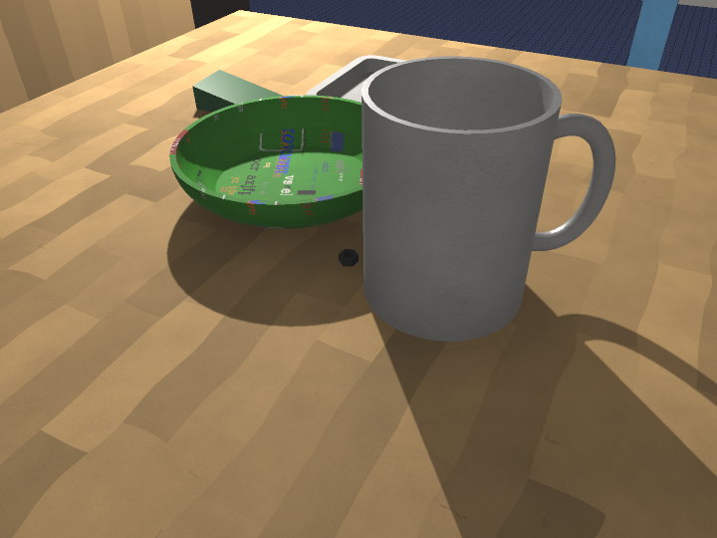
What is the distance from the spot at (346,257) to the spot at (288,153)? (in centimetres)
12.0cm

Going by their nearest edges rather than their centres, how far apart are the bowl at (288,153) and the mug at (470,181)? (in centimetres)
1.5cm

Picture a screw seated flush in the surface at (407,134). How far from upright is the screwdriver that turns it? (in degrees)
90 degrees

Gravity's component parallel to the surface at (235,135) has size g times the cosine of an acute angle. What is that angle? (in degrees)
40 degrees

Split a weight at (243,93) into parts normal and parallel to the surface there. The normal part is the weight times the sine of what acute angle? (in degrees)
77 degrees

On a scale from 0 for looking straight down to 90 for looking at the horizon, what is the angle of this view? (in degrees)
52 degrees

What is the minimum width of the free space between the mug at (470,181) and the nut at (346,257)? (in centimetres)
0.8cm

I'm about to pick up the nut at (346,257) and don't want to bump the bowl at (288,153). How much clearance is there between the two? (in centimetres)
1.8cm

